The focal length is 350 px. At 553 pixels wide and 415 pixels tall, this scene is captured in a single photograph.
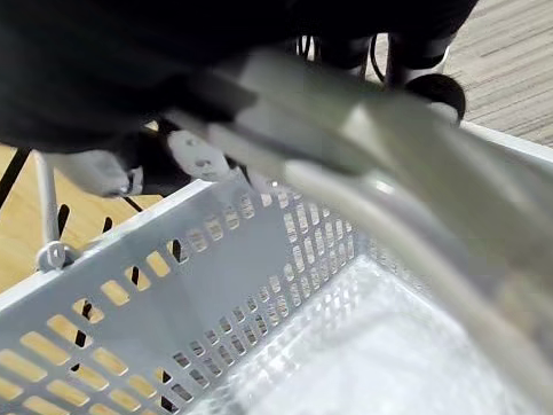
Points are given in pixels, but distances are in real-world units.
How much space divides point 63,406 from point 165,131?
19.9 centimetres

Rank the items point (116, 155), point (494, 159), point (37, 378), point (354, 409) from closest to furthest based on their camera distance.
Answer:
point (494, 159), point (116, 155), point (37, 378), point (354, 409)

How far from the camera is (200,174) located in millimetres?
109

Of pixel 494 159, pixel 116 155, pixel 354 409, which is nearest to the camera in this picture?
pixel 494 159

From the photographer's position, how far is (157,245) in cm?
19.9

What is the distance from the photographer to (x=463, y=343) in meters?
0.287

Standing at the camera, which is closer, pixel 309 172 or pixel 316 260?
pixel 309 172

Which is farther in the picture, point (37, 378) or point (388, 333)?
point (388, 333)

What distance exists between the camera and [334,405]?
0.912 ft

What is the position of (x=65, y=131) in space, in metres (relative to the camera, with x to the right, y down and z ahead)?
(-0.042, -0.015, 0.068)

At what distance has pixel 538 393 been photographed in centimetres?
5.5

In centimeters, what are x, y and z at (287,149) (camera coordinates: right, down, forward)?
(0.2, -1.2, 7.1)

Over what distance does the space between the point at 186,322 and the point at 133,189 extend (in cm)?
16.4

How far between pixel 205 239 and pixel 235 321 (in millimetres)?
90

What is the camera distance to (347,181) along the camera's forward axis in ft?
0.217

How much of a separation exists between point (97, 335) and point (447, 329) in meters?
0.262

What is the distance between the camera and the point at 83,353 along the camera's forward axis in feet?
0.664

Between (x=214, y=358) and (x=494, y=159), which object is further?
(x=214, y=358)

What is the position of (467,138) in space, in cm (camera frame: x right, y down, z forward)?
(3.4, -1.2, 6.1)

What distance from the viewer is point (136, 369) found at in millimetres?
232

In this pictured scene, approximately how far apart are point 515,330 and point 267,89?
2.33 inches

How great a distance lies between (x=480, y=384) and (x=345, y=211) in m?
0.275

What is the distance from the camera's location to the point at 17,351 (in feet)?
0.567
